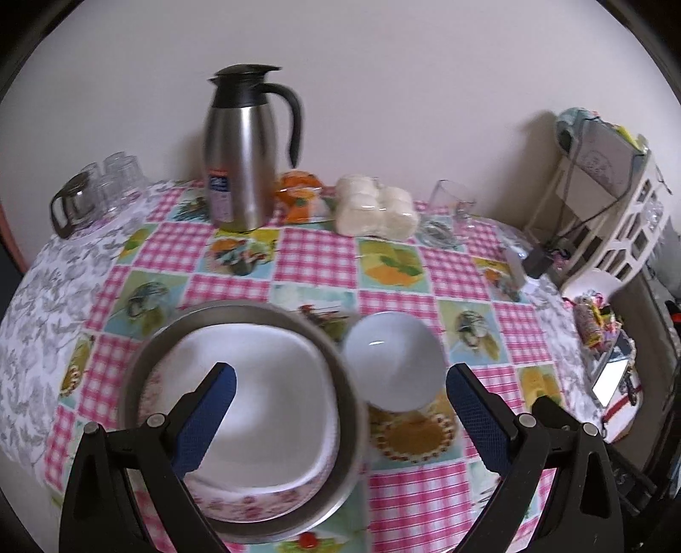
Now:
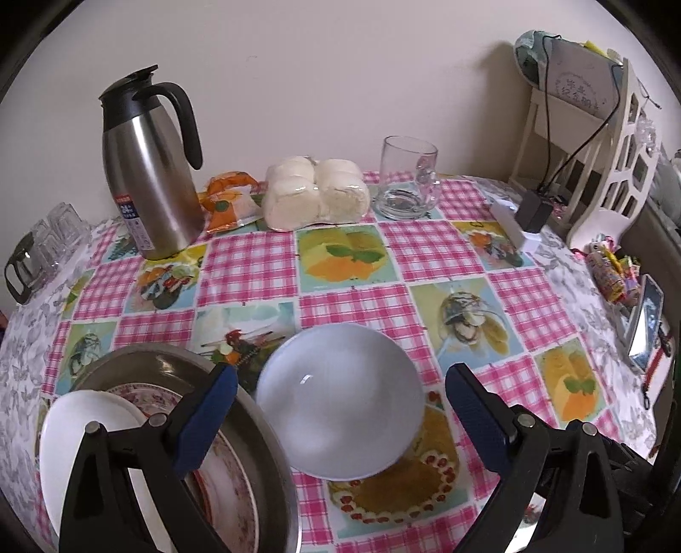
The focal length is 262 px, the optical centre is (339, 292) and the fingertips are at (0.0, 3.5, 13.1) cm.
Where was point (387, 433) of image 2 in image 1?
[416, 395]
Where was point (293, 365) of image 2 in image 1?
[365, 334]
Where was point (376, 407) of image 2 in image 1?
[412, 376]
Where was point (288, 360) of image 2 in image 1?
[364, 330]
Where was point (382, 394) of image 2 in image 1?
[417, 369]
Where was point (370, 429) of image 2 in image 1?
[406, 390]
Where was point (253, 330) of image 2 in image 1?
[322, 307]
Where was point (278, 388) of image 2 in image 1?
[354, 347]
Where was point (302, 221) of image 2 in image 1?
[362, 231]
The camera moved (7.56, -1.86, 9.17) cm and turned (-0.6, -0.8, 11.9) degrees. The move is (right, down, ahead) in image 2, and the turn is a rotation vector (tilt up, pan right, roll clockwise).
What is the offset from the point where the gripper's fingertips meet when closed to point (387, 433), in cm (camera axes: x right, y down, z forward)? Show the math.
In image 1: (416, 395)
Lens distortion: too large to triangulate
Depth by eye ≈ 16.8 cm
Right of the camera ≈ 3.5 cm
Down from the camera ≈ 10.2 cm
Offset = (right, down, depth) - fingertips = (3.5, 10.2, 16.8) - (0.0, 3.5, 13.1) = (3.5, 6.7, 3.7) cm
Between the fingers? no
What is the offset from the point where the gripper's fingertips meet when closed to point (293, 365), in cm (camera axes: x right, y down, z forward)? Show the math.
In image 1: (365, 334)
Lens distortion: small
Corrected for the turn = (365, 334) rotated by (0.6, 0.8, -11.9) degrees = (376, 325)
Disparity in x = 376 - 293 = 83 px
Pixels from centre = 376 - 339 = 37 px
Depth = (focal length × move right - pixels from centre × move ahead) / disparity = (262 × 7.56 - 37 × 9.17) / 83 = (1980.72 - 339.29) / 83 = 1641.43 / 83 = 19.8 cm
Right of the camera ≈ -3.6 cm
Down from the camera ≈ 5.7 cm
Offset = (right, down, depth) - fingertips = (-3.6, 5.7, 19.8) - (0.0, 3.5, 13.1) = (-3.6, 2.2, 6.7) cm
Between the fingers? no
